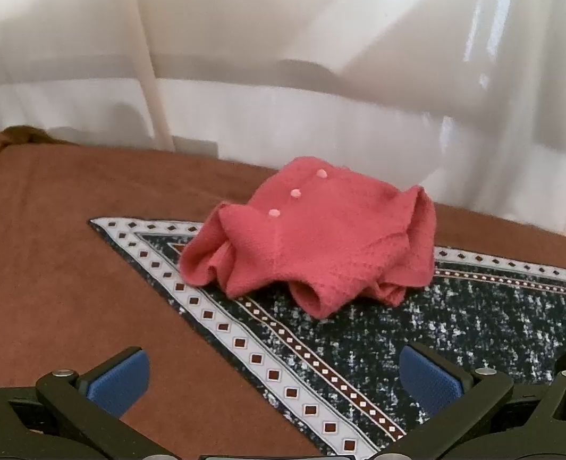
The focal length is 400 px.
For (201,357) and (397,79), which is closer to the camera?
(201,357)

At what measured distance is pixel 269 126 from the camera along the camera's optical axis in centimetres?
51.4

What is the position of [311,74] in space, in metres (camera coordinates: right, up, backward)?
(0.034, 0.187, -0.452)

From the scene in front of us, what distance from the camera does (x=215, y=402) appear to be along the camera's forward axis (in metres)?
0.286

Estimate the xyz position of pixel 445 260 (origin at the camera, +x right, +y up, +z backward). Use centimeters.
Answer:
(18.2, -3.2, -41.9)

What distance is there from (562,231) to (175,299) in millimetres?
550

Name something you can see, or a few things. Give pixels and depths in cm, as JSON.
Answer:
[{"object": "crumpled red knit garment", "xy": [313, 239], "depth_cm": 34.7}, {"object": "dark patterned cloth", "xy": [473, 345], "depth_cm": 33.5}]

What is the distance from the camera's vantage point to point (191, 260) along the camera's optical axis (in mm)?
365

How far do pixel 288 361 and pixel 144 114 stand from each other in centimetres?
41.1

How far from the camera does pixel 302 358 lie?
321 mm

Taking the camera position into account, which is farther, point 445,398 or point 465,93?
point 465,93

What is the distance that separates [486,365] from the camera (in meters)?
0.316

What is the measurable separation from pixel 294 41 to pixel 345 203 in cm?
20.3

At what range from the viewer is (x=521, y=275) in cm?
40.7

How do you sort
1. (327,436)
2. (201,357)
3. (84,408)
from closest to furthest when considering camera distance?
(84,408)
(327,436)
(201,357)

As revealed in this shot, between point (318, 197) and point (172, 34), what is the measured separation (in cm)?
28.3

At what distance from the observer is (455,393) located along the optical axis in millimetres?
93

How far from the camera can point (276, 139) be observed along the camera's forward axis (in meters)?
0.526
